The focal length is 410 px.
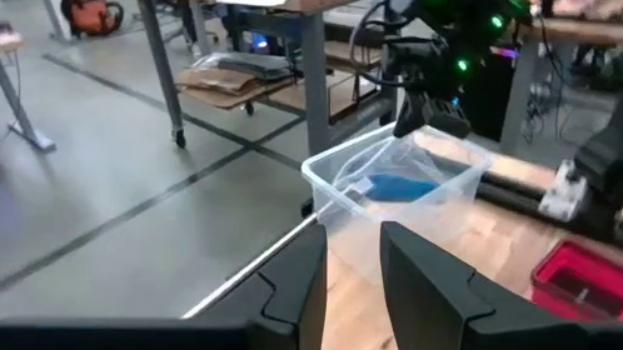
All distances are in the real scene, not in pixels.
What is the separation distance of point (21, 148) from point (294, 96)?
2.176 meters

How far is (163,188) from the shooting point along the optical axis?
2.401m

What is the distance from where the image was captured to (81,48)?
4.974m

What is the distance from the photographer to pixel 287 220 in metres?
2.074

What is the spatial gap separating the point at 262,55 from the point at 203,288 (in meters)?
1.587

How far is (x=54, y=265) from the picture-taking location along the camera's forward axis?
190.3 centimetres

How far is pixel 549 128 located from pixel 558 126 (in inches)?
2.80

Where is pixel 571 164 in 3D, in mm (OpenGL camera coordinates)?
(522, 22, -798)

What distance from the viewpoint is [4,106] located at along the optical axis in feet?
11.129

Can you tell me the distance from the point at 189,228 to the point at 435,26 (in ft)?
6.045

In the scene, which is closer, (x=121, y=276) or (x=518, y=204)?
(x=518, y=204)

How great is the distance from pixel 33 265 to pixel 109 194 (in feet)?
1.875

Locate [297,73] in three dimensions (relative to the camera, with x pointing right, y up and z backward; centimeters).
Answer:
(-8.6, 61.6, -244.3)

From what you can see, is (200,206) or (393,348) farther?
(200,206)

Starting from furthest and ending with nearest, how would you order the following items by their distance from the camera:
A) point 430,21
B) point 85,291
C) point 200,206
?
point 200,206, point 85,291, point 430,21

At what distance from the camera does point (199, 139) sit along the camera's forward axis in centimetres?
288.2

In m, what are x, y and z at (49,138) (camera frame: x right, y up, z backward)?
(-1.955, 0.276, -3.032)

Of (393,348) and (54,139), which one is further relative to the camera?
(54,139)

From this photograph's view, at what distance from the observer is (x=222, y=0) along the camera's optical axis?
1.559 m

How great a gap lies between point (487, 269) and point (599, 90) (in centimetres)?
297.7

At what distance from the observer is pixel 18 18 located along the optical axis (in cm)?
546.7

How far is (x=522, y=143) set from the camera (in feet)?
8.204

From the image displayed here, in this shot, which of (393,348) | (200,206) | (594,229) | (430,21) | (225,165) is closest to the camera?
(430,21)
